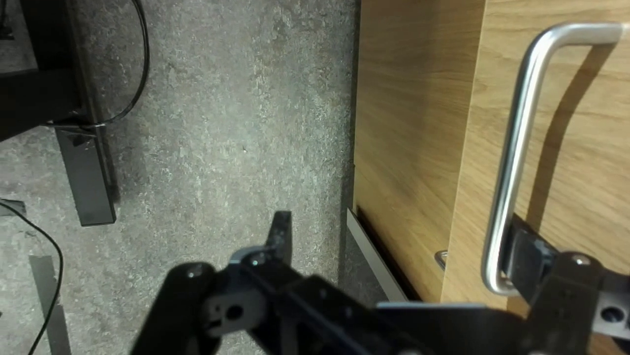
### Find the distance between the surface at <465, 69> and the camera.
approximately 390mm

### For this image, determine the depth of the surface at <74, 272>.
approximately 920mm

### Give me the range from the camera to the surface at <317, 151>.
approximately 918mm

### Camera-to-surface at <40, 67> range?
approximately 691mm

### the depth at the surface at <603, 331>?
approximately 115mm

### Figure out whether the surface at <386, 300> or the surface at <197, 133> is nearer the camera.
the surface at <386, 300>

